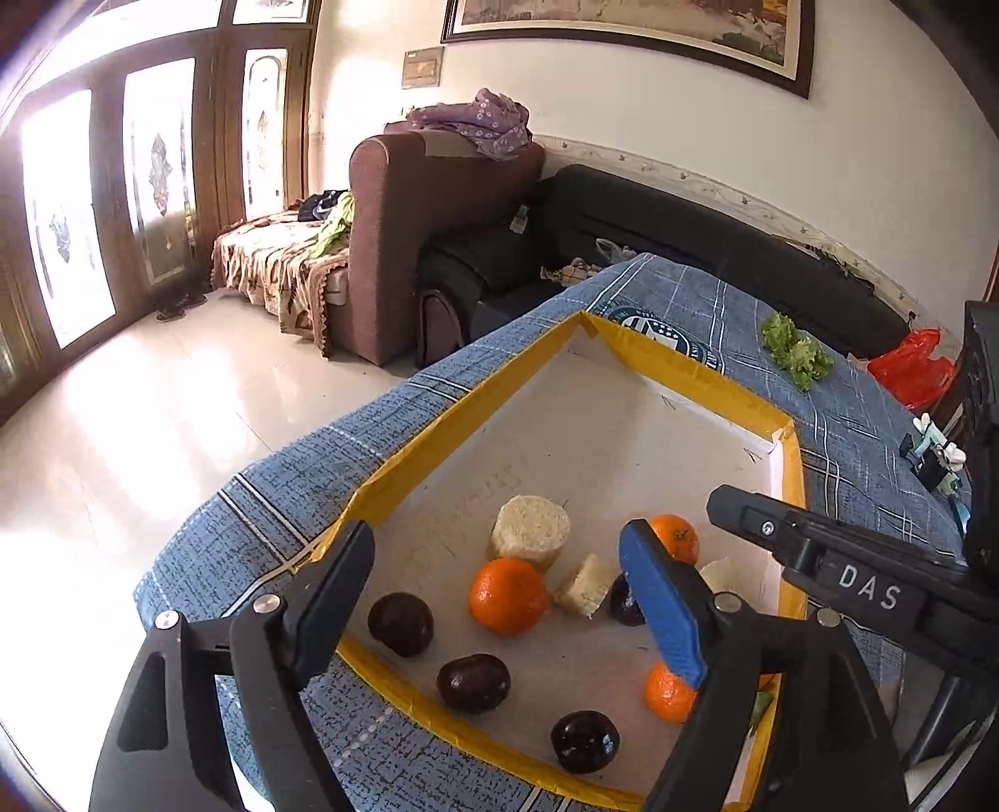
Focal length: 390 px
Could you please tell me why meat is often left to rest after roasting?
Resting helps the meat keep its juices when it is cut.

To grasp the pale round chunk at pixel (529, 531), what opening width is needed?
about 35 mm

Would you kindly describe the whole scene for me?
A gripper is held over a shallow box with yellow edges that contains orange fruits, dark round items and pale chunks. The box sits on a table covered with a blue patterned cloth, with some leafy greens and a red plastic bag further back. Behind it are a black sofa, a piece of reddish-brown furniture, a framed picture and doors with glass panels.

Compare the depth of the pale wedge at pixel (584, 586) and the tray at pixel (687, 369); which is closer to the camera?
the pale wedge

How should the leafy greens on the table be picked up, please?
Gently, without crushing the leaves.

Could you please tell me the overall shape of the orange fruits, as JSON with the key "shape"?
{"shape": "round"}

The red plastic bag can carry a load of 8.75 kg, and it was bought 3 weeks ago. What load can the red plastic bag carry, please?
8.75 kg

